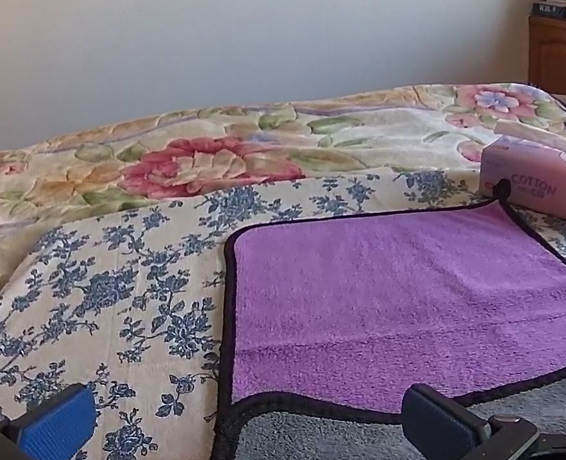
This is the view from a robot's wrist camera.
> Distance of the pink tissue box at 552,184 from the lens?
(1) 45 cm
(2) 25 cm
1
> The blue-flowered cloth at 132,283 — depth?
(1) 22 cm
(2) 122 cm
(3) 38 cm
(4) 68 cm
3
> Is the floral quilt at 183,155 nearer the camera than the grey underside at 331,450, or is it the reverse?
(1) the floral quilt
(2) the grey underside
2
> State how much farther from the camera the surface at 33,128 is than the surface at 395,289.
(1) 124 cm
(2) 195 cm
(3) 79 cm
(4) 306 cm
1
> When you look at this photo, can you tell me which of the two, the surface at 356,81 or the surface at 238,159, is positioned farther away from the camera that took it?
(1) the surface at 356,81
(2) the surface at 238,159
1
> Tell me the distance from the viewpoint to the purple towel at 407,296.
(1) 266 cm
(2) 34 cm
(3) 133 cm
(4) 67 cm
2
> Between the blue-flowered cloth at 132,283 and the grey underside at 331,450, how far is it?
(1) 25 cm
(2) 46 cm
1
